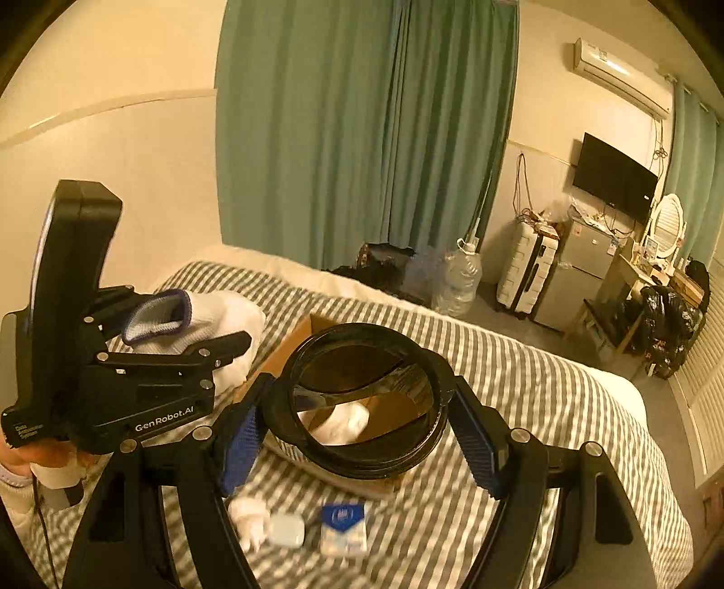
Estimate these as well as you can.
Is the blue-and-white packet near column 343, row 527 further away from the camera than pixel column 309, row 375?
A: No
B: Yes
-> B
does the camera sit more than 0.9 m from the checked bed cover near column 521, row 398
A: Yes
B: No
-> B
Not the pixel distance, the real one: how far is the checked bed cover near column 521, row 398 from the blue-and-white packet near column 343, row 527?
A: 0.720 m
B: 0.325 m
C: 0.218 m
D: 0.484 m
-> B
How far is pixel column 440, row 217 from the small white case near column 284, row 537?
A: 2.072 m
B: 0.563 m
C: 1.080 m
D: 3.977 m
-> A
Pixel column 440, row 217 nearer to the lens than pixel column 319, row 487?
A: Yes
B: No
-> B
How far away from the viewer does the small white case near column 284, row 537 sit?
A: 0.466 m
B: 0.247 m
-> B
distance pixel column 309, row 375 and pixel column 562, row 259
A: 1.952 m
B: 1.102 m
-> A
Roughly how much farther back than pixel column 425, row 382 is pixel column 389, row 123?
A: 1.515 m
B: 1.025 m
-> A
